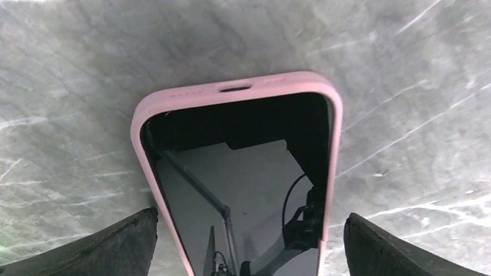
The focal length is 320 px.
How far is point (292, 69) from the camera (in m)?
0.114
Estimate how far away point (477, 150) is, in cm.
15.5
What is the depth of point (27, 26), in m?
0.093
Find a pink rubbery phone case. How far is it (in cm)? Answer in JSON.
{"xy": [301, 81], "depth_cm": 11.1}
